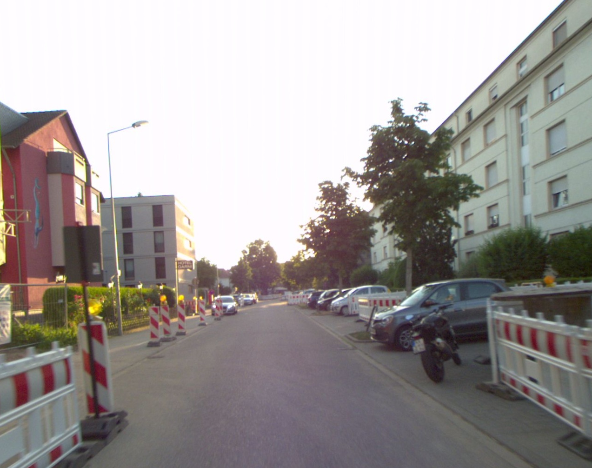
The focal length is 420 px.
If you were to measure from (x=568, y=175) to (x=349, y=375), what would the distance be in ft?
73.3

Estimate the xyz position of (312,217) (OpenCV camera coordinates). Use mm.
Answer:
(880, -847, 27422)

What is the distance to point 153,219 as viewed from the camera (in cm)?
4676

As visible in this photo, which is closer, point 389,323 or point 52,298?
point 389,323

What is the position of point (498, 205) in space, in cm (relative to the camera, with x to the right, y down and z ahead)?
(1426, -178, 3210)

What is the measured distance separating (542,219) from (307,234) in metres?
13.9

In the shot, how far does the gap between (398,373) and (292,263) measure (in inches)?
2372

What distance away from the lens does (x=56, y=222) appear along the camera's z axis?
24.7 meters

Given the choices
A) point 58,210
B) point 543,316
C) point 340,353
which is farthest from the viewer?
point 58,210

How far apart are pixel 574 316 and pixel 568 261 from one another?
1426cm

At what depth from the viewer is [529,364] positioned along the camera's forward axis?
465 cm

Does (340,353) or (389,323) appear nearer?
(389,323)

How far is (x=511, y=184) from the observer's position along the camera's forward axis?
30.3 metres

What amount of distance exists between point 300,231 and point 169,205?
25.5m

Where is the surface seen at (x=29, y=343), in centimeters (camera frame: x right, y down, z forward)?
(-803, 327, 1183)

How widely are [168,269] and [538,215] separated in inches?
1374

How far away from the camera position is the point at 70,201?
2534 centimetres

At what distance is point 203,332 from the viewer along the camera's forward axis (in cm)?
1810

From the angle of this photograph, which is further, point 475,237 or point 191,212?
point 191,212

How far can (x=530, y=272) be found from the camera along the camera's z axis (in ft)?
63.8

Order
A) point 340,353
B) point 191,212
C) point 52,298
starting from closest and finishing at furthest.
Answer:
point 340,353 < point 52,298 < point 191,212

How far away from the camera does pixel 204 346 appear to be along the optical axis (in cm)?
1303

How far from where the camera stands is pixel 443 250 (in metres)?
34.7
